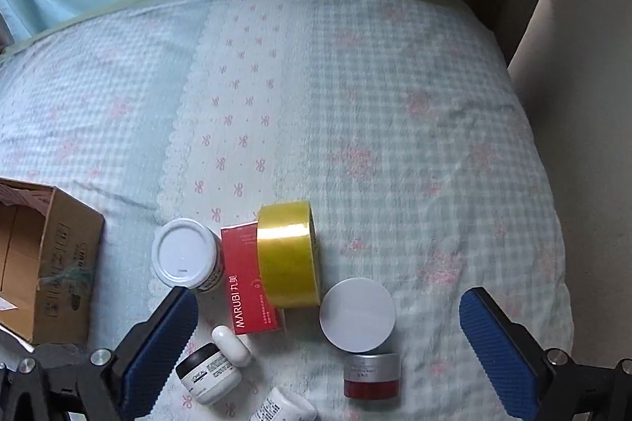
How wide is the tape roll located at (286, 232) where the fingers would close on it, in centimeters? 4.3 cm
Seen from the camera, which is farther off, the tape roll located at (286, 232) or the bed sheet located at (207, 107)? the bed sheet
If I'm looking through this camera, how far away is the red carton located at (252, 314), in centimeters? 24.7 cm
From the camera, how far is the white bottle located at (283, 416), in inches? 8.4 in
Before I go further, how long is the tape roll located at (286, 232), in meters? 0.083 m
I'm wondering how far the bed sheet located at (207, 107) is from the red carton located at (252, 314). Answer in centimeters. 25.8 cm
